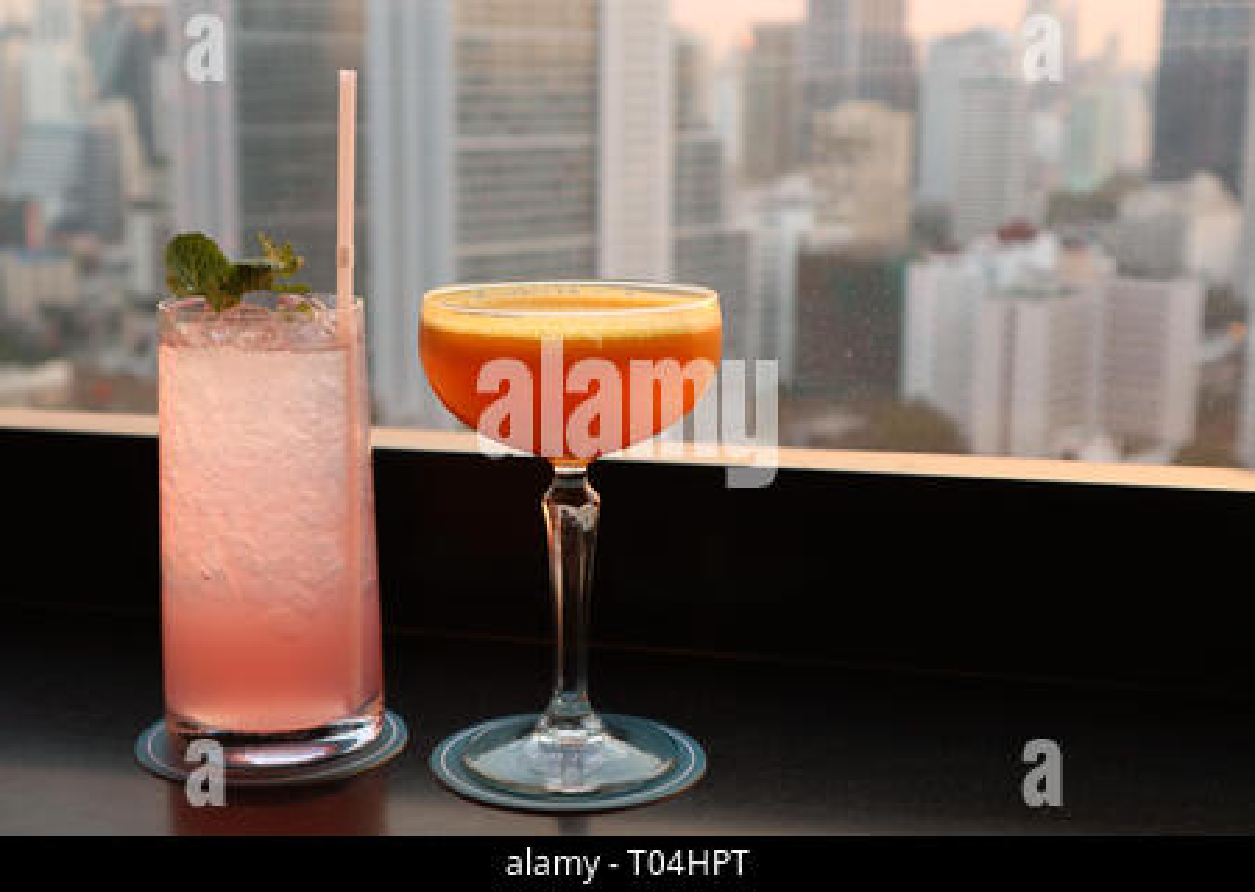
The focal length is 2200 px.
From where the picture was taken, the pink cocktail located at (266, 533) is about 70.2 centimeters away.
From the look of it, the mint sprig located at (227, 274) is 70.2 centimeters from the camera.
Along the camera's viewing axis, the pink drinking straw located at (347, 333) is 71.1 centimeters out.
The distance from the camera to the coupe cocktail glass located at (556, 422) is 69.6 centimeters.
A string stretched from the mint sprig located at (227, 274) to the spot at (877, 742) would measure 26.7 centimeters.
Going straight from the pink drinking straw located at (347, 333) to the pink cocktail located at (266, 533) covers 7.0 centimeters.
Of the round glass coaster located at (567, 804) and the spot at (1086, 174), the camera is closer to the round glass coaster located at (567, 804).
